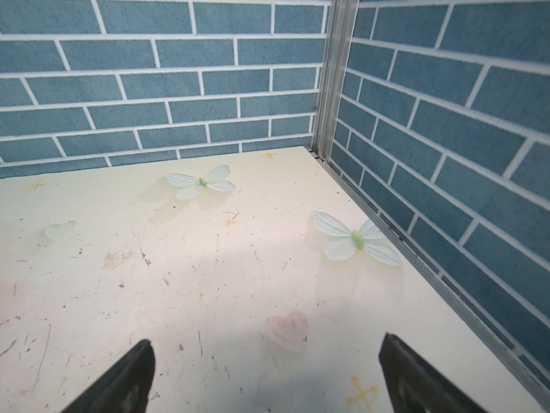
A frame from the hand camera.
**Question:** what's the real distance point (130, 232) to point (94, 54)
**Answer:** Point (130, 232) and point (94, 54) are 26.1 cm apart.

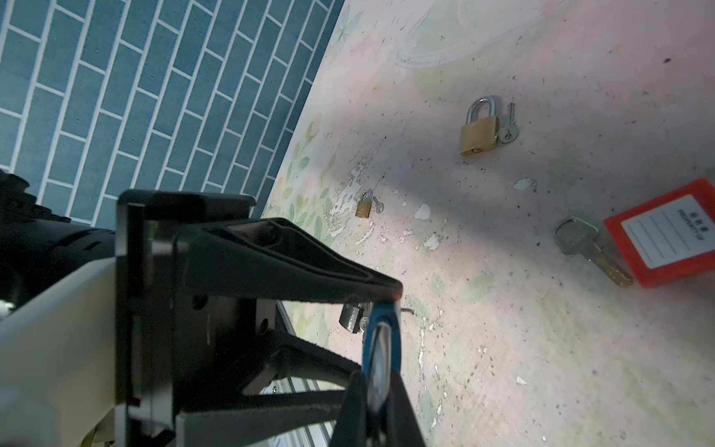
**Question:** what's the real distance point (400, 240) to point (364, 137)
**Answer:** Point (400, 240) and point (364, 137) are 18.1 cm apart.

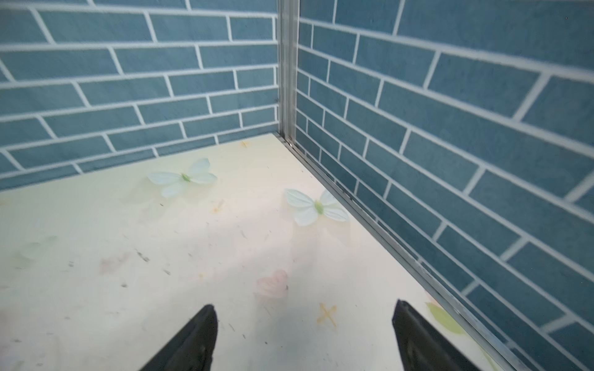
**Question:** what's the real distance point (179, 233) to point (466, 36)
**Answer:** Point (179, 233) and point (466, 36) are 38.4 cm apart.

